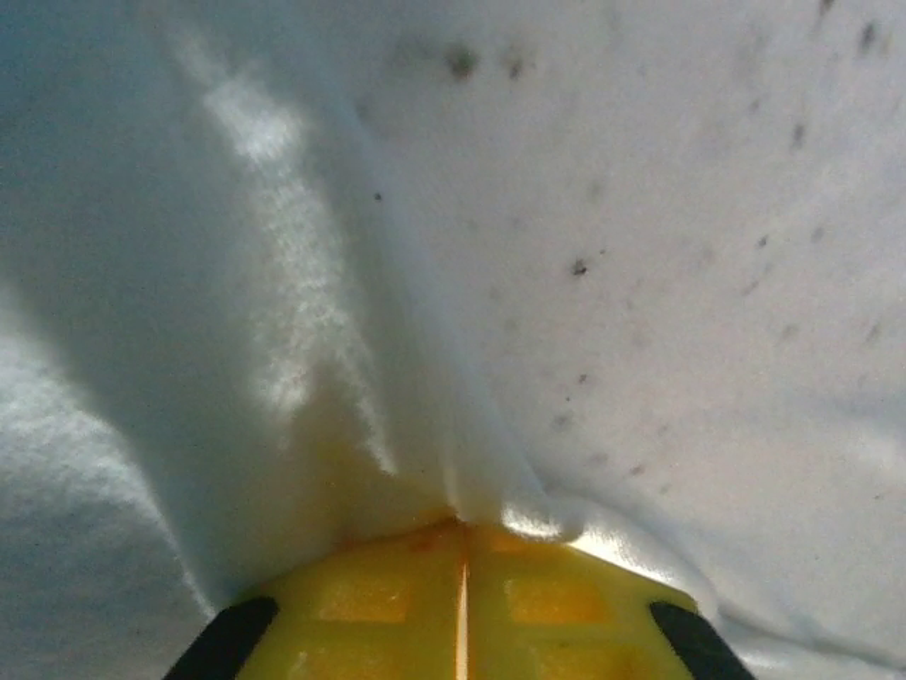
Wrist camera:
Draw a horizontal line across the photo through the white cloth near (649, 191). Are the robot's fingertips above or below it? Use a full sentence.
In the photo, the robot's fingertips are below the white cloth near (649, 191).

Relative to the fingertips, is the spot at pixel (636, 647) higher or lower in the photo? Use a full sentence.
In the photo, the spot at pixel (636, 647) appears lower than the fingertips.

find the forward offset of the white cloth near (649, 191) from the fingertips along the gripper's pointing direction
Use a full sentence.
Moving straight along its axis, the tool tip reaches the level of the white cloth after 1.0 cm.

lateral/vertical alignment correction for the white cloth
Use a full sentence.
Getting the TCP in line with the white cloth takes 2.6 cm to the right and 5.7 cm up.

